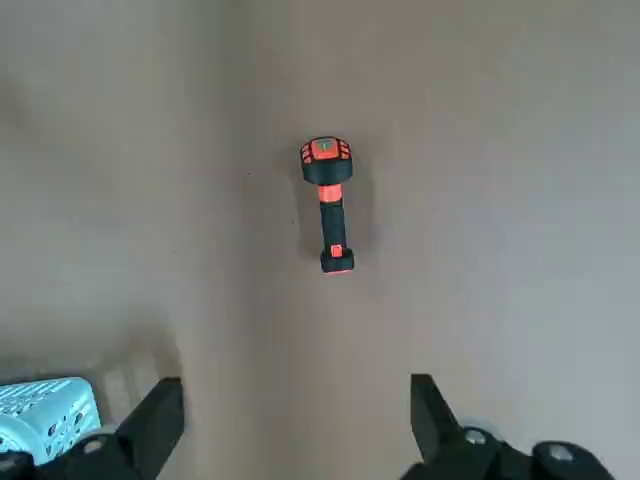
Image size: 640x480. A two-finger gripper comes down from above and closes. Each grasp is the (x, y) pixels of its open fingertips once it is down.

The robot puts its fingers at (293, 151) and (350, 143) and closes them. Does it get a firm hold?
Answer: No

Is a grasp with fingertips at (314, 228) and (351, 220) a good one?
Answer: Yes

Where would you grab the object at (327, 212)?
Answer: [[312, 207], [349, 201]]

